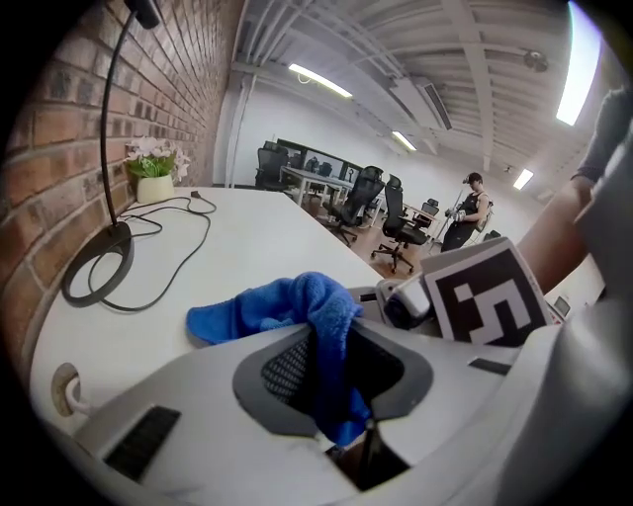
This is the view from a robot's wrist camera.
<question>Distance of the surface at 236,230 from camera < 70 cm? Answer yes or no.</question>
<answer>Yes</answer>
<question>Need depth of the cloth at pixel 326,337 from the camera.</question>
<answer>8.2 cm</answer>
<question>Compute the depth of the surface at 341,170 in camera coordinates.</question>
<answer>408.5 cm</answer>
